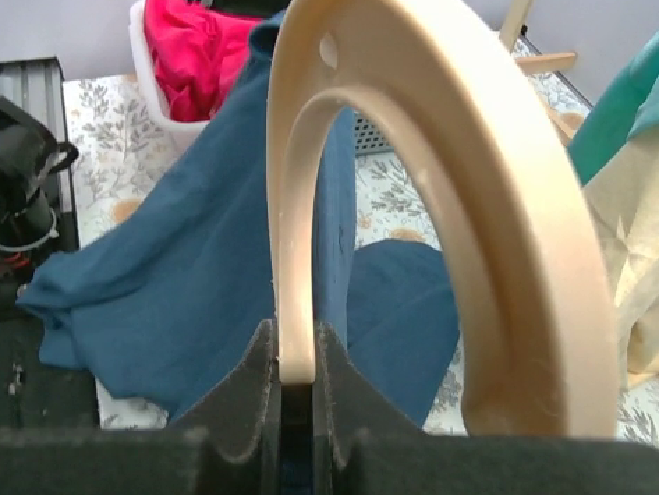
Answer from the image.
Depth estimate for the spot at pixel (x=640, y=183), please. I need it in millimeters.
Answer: 261 millimeters
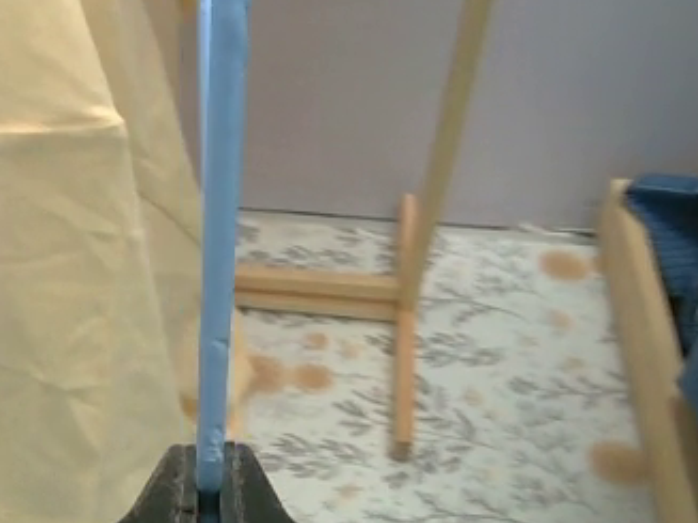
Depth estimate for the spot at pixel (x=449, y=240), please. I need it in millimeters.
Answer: 769 millimeters
